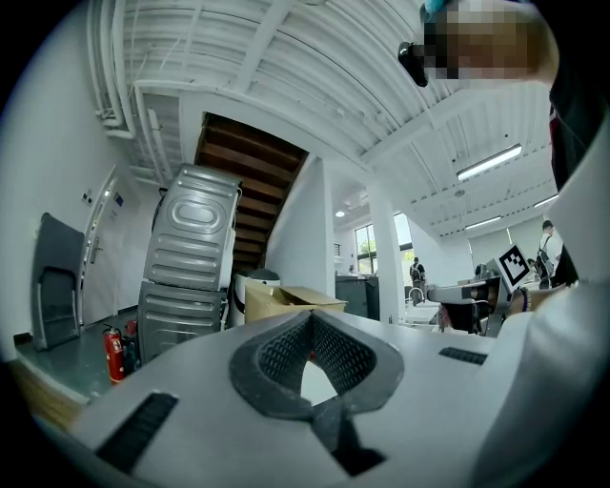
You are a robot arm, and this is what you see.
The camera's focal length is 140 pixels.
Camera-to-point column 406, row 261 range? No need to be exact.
About 5.6 meters.
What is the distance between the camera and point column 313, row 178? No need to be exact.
About 1.7 meters.
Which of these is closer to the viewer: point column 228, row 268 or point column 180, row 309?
Point column 180, row 309.
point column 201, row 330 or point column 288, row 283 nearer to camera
Point column 201, row 330.
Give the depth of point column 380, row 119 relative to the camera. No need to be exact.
About 1.3 meters.
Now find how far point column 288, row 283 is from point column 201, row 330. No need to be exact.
About 1.2 meters.
